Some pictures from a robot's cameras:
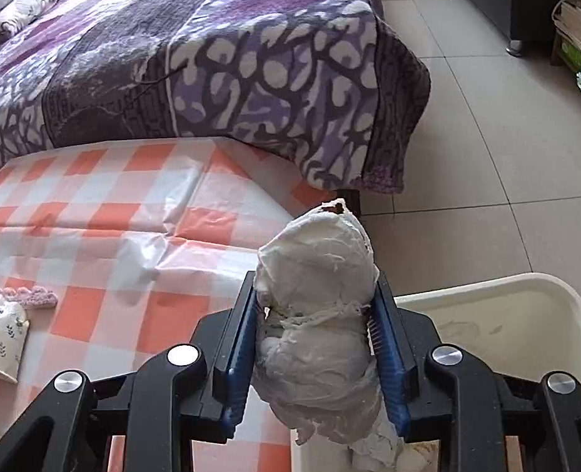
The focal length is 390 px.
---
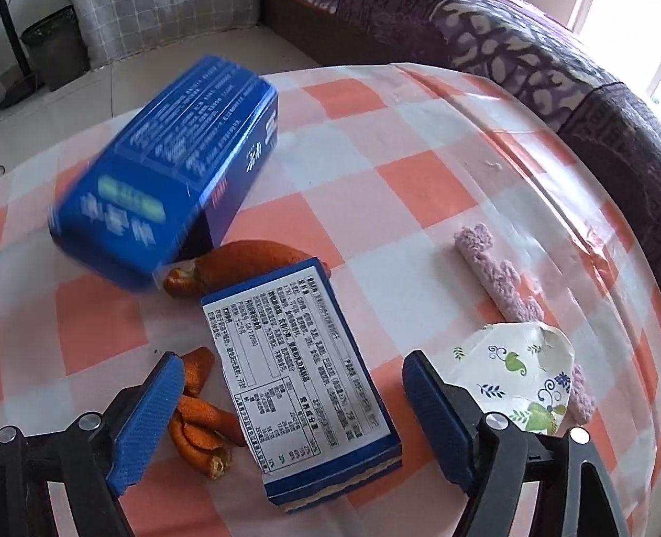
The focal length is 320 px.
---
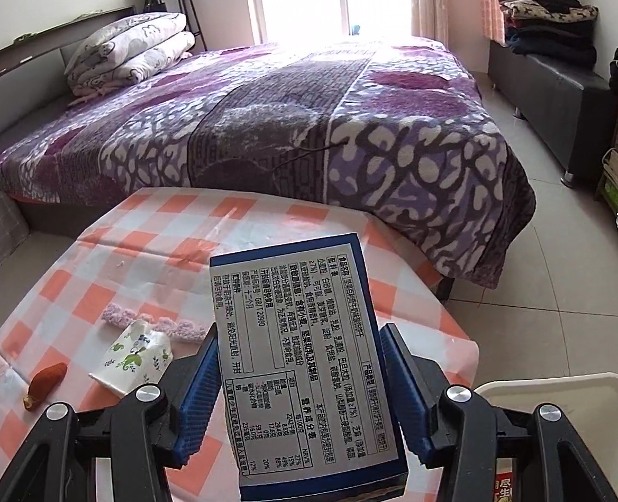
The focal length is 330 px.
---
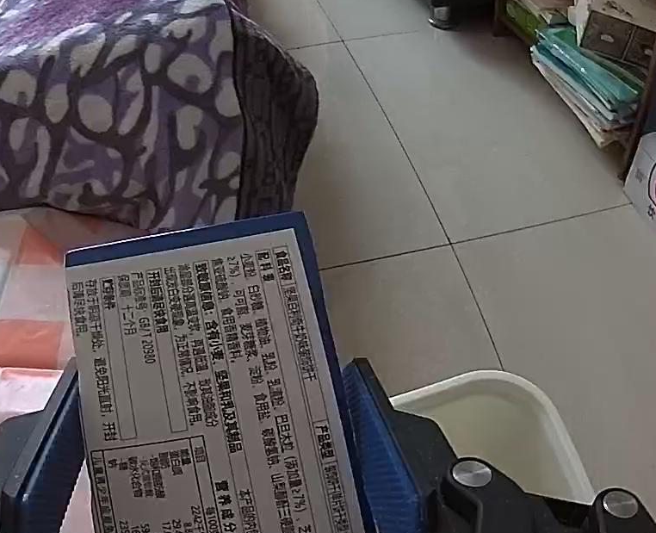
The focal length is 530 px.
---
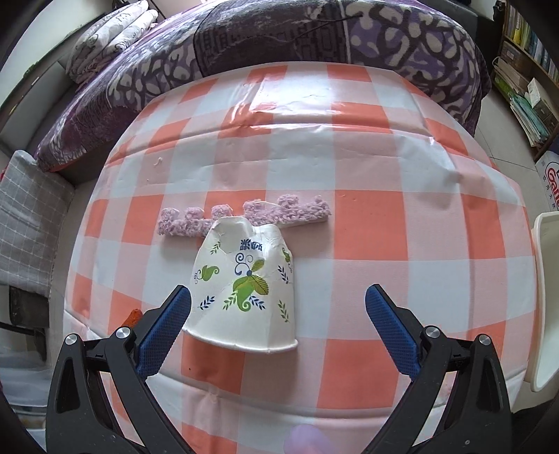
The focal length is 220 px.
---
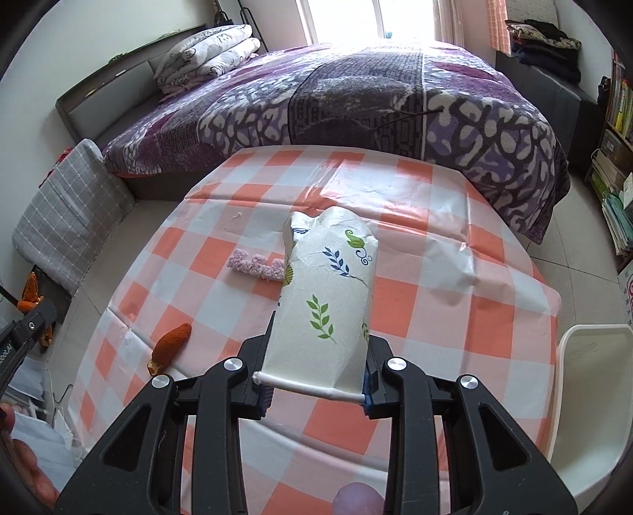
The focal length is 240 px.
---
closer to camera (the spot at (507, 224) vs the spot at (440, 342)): The spot at (440, 342)
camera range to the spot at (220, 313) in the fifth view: 12 cm
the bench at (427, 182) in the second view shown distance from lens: 21 cm
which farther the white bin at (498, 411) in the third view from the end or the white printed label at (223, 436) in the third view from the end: The white bin
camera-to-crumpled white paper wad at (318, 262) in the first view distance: 10 cm
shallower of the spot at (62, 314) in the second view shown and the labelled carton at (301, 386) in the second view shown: The labelled carton at (301, 386) in the second view shown
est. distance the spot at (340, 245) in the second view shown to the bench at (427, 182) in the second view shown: 9 cm
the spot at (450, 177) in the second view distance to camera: 22 cm
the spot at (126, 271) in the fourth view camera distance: 11 cm
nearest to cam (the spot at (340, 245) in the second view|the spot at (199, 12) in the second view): The spot at (340, 245) in the second view
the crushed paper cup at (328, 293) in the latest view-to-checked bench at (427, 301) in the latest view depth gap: 13 cm
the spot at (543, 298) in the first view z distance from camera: 26 cm
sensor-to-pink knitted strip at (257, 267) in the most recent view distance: 27 cm
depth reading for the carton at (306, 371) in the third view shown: 10 cm
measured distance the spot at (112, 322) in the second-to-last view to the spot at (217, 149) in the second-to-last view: 22 cm
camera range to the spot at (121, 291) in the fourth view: 11 cm
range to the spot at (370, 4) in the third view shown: 187 cm
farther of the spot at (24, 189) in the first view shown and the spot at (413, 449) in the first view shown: The spot at (24, 189) in the first view shown
